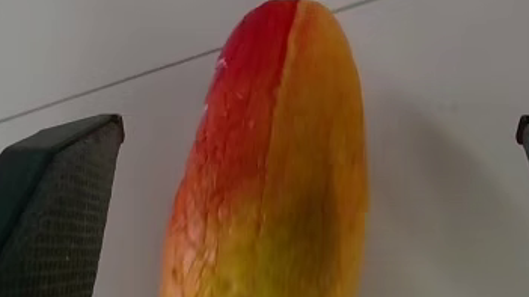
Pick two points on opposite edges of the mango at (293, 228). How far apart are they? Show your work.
True size ≈ 4.4 cm
Opposite edges: (174, 209), (362, 240)
Size in pixels = √((362 − 174)² + (240 − 209)²) = 191 px
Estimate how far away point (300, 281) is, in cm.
12.2
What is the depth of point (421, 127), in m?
0.19
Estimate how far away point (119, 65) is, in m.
0.22
